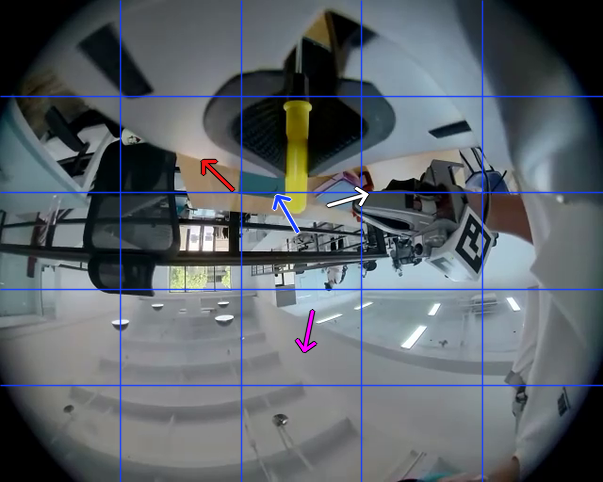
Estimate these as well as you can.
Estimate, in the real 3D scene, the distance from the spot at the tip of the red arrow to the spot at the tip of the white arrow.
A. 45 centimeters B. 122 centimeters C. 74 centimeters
A
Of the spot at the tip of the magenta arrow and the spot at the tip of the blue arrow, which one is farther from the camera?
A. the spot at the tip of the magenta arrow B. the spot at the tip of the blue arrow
A
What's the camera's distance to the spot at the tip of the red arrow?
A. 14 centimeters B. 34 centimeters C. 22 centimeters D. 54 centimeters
B
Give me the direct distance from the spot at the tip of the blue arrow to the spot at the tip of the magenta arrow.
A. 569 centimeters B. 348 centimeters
B
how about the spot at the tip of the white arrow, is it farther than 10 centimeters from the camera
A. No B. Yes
B
